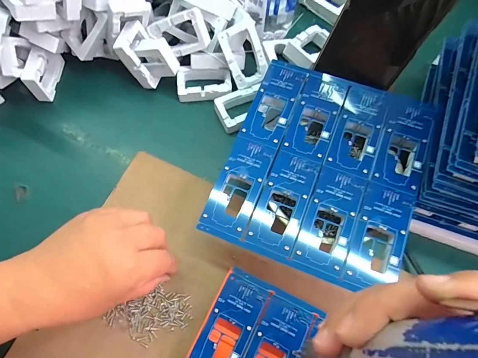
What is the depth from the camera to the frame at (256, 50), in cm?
34.4
